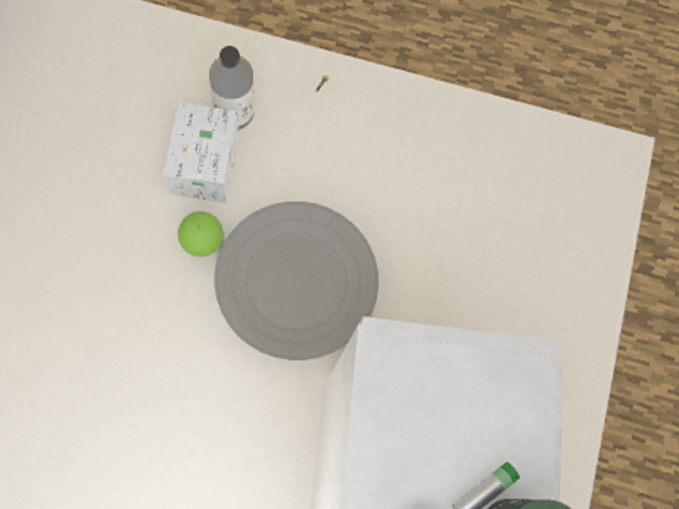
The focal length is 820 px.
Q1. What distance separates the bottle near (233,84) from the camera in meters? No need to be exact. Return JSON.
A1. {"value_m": 1.2}

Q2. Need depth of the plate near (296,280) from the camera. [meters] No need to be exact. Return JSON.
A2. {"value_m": 1.3}

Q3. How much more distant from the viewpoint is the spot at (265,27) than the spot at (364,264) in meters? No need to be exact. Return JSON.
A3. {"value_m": 0.8}

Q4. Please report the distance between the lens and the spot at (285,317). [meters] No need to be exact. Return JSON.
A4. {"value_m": 1.3}

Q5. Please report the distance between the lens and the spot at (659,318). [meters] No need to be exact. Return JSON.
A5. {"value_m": 2.0}

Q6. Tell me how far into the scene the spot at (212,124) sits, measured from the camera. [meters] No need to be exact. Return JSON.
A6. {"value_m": 1.3}

